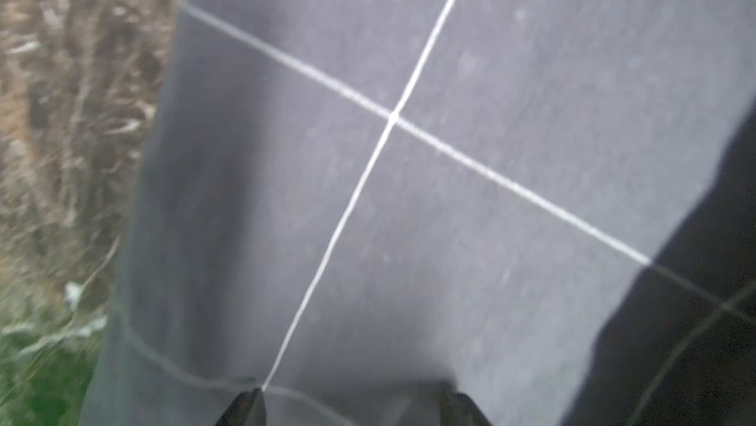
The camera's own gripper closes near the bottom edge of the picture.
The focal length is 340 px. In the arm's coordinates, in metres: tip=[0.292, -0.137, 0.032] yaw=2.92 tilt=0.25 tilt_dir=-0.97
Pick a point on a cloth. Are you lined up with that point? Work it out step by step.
Cloth: pixel (456, 187)
Going straight down, the gripper lands at: (366, 380)
Error right in the picture: about 0.022 m
Error up in the picture: about 0.059 m
Picture right, in the arm's axes = (cos(yaw), sin(yaw)) = (cos(2.92), sin(2.92)) = (-0.976, 0.220)
Picture up, in the arm's axes = (-sin(yaw), cos(yaw)) = (-0.220, -0.976)
Move = error right * picture right + error up * picture up = 0.022 * (-0.976, 0.220) + 0.059 * (-0.220, -0.976) = (-0.034, -0.053) m
Goal = tip + move = (0.292, -0.137) + (-0.034, -0.053) = (0.258, -0.190) m
Length of the move = sqrt((-0.034)^2 + (-0.053)^2) = 0.063 m
Lined up (within 0.02 m)? 0.063 >= 0.02, so no
